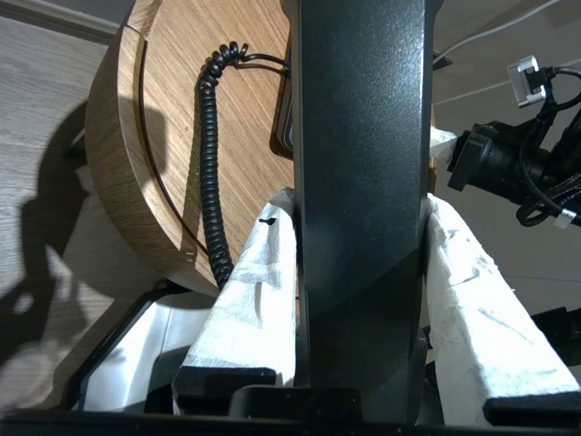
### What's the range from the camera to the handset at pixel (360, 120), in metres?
0.112 metres

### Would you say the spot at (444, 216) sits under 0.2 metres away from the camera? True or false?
true

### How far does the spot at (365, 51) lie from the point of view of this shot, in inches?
4.3 inches

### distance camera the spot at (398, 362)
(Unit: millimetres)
127 millimetres

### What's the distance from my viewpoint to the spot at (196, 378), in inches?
2.9 inches

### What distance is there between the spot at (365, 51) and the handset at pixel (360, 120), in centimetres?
1.9 centimetres

